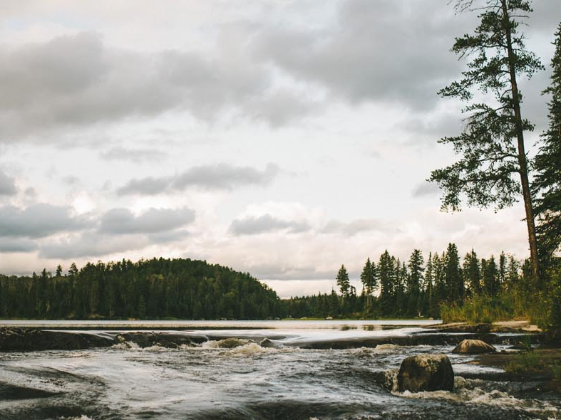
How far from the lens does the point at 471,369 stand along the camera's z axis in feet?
48.1

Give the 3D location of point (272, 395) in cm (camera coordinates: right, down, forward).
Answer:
(-27, 380, 1077)

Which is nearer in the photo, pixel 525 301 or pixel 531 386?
pixel 531 386

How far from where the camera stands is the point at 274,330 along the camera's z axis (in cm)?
4901

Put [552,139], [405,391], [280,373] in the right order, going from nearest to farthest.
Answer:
[405,391]
[280,373]
[552,139]

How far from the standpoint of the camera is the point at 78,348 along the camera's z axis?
67.4ft

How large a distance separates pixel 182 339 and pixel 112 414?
18787mm

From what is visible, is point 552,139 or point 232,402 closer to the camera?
point 232,402

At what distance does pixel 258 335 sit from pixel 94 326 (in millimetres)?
37966

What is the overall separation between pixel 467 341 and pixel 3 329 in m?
17.5

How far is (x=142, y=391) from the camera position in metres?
10.8

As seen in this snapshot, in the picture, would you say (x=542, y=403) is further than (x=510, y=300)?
No

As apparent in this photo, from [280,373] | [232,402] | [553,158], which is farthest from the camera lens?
[553,158]

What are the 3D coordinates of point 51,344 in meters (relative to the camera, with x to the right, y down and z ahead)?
(-9.49, 5.52, 19.81)

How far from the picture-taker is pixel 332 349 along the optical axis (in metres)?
23.5

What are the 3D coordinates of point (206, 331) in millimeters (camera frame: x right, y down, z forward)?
(-6286, 9674, 40612)

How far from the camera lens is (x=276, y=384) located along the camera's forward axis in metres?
12.5

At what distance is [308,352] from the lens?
72.0 feet

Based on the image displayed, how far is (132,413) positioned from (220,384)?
13.1 ft

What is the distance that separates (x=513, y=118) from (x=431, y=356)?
16.9 m

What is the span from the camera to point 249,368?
16089mm

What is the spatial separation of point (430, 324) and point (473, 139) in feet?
82.8

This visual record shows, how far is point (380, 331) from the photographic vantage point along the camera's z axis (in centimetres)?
4224
